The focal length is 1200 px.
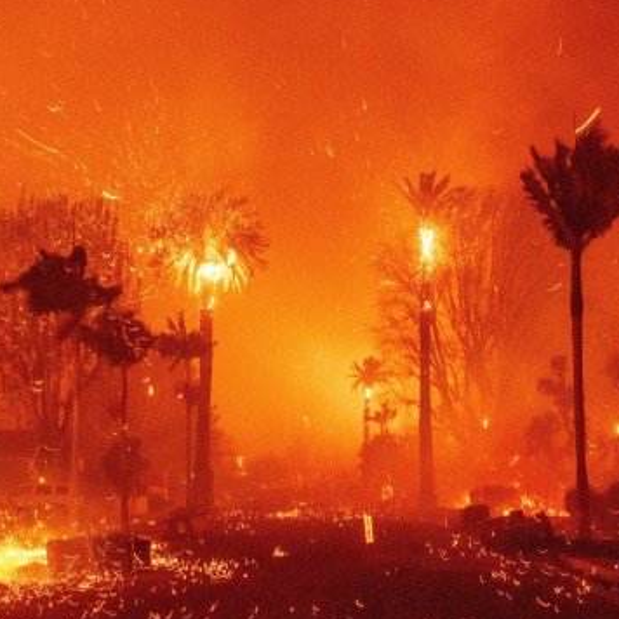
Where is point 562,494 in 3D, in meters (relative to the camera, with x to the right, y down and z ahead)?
(12.68, 9.31, 61.40)

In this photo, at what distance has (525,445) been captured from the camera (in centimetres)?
6651

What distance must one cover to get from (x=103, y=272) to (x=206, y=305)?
4.99 meters

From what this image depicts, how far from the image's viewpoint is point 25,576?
87.2ft

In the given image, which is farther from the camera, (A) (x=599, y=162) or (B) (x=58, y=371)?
(B) (x=58, y=371)

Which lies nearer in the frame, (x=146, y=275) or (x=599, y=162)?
(x=599, y=162)

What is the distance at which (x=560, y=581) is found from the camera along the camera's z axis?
83.0 feet

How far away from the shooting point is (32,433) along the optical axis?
233 ft

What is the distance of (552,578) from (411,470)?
2140 inches

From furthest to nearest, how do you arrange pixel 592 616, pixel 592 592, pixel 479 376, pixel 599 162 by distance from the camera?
pixel 479 376 → pixel 599 162 → pixel 592 592 → pixel 592 616

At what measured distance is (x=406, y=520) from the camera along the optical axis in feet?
180

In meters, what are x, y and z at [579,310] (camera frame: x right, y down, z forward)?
(8.17, 0.03, 37.08)

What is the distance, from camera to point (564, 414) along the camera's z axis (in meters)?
74.7

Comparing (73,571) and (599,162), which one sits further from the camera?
(599,162)

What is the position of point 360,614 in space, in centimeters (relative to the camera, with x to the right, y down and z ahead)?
(77, 460, 1823)

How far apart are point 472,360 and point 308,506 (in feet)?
51.0

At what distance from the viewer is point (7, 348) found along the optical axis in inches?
2246

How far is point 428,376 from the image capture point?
5981 cm

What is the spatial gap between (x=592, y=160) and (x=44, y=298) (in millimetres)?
16638

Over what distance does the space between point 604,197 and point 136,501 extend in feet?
124

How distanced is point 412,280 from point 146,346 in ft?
87.2

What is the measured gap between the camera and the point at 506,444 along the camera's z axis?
2663 inches

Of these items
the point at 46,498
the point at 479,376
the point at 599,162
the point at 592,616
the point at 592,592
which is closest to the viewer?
the point at 592,616
